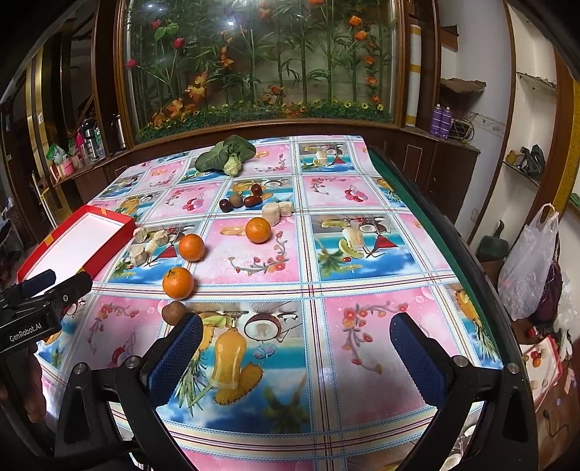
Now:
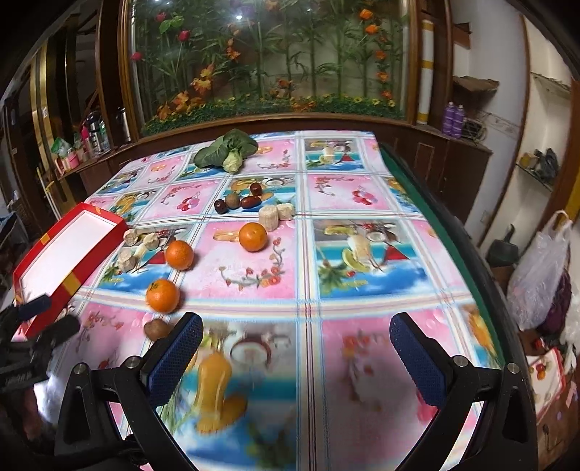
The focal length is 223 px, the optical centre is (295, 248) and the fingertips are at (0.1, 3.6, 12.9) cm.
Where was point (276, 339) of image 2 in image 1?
[284, 315]
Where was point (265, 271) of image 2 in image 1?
[270, 259]
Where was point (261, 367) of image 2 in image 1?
[273, 339]
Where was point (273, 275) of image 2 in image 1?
[278, 262]
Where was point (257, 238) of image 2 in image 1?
[262, 230]
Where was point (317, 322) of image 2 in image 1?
[319, 300]
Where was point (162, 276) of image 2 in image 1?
[175, 267]
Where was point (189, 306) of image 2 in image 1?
[202, 292]
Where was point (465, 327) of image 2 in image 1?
[452, 303]
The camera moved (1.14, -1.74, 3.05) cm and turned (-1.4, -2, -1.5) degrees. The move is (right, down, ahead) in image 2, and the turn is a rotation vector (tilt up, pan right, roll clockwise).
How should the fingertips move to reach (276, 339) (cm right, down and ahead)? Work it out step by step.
Match in image 1: (284, 315)
Lens distortion: too large to triangulate
Depth ≈ 17.1 cm
Right of the camera ≈ -1.5 cm
Down from the camera ≈ 7.5 cm
Offset = (right, down, depth) - fingertips = (-1.5, 7.5, 17.1) - (0.1, 3.6, 12.9) = (-1.6, 3.9, 4.2) cm
Between the fingers? no
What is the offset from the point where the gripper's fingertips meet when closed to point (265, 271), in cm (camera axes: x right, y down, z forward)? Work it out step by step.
Match in image 1: (270, 259)
Lens distortion: small
With the camera's turn undone = (270, 259) rotated by (1.4, 2, 1.5) degrees = (278, 253)
Shift in y = 253 - 271 = -18 px
Pixels from centre = 253 - 248 = 5 px
Depth = (focal length · move down - pixels from centre · move ahead) / shift = (223 · (-1.74) - 5 · 3.05) / (-18) = (-388.02 - 15.25) / (-18) = -403.27 / (-18) = 22.4 cm
Right of the camera = (x - centre x) · depth / focal length = (265 - 295) · 22.4 / 223 = -3.0 cm
Down from the camera = (y - centre y) · depth / focal length = (271 - 248) · 22.4 / 223 = 2.3 cm
Offset = (right, down, depth) - fingertips = (-3.0, 2.3, 22.4) - (0.1, 3.6, 12.9) = (-3.1, -1.3, 9.5) cm
Between the fingers? no
